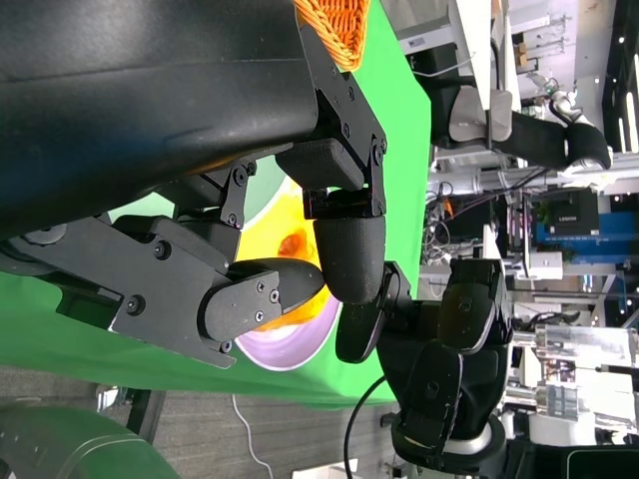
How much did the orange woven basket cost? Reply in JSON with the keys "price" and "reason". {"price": null, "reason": "The photo can't show what the basket cost."}
What is the Euclidean distance between the plate at (299, 345) and the point at (285, 235)? Reply in plain English. Best guess: 12.1 centimeters.
What is the depth value of the spot at pixel (580, 199)? Reply in plain English. Roughly 293.5 centimeters.
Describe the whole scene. The view is turned on its side, with black mechanical grippers reaching over a bright green table. On the table are a yellow-orange item, a light purple dish and part of an orange woven basket. Behind it is a cluttered indoor workspace with desks, a chair, cables and other equipment.
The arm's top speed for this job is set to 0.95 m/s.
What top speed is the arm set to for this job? The arm's top speed is set to 0.95 m/s.
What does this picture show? Black robot fingers are held over a green-covered table with a yellow-orange item in a light purple dish, in a room full of equipment.
